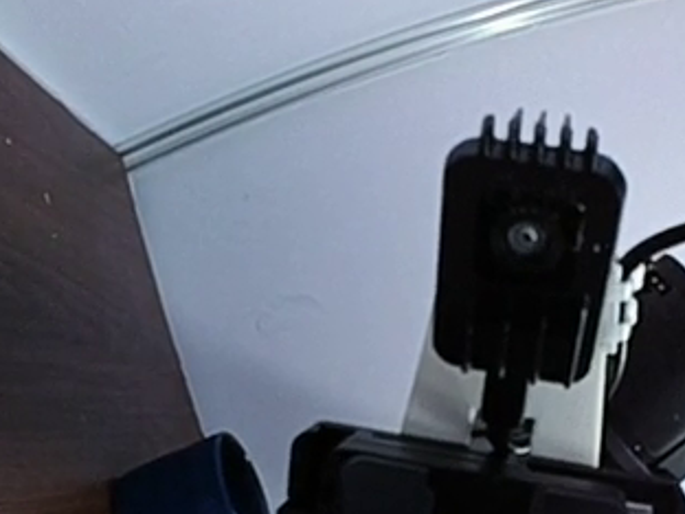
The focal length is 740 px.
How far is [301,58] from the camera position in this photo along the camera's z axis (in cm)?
83.0

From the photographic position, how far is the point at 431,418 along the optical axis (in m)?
0.184

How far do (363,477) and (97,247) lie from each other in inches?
21.22

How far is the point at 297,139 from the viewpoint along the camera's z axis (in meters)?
0.858

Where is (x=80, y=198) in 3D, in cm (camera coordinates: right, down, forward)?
(-23.5, -5.7, 63.9)

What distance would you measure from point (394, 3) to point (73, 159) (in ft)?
1.241

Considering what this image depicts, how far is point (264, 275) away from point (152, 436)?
0.265 m

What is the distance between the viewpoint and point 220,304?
0.807 metres

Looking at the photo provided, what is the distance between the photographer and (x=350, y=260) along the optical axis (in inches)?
31.70

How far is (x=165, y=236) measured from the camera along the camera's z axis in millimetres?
841

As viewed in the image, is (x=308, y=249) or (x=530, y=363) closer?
(x=530, y=363)

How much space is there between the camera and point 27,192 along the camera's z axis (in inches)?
20.89

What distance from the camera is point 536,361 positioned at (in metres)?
0.150

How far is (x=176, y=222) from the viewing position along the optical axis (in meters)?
0.845

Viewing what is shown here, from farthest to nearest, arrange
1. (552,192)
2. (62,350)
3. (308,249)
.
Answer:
(308,249) → (62,350) → (552,192)

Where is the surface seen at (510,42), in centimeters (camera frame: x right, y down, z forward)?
(19.7, -26.2, 85.7)

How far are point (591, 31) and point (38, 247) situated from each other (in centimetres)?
67.4

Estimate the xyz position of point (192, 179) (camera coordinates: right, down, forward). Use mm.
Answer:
(-176, -94, 861)

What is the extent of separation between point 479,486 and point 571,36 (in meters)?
0.804

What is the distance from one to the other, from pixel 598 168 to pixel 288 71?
0.751m

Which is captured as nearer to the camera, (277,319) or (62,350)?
(62,350)

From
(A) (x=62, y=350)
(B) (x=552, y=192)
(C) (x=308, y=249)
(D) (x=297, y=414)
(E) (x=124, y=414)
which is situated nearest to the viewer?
(B) (x=552, y=192)

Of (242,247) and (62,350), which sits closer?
(62,350)
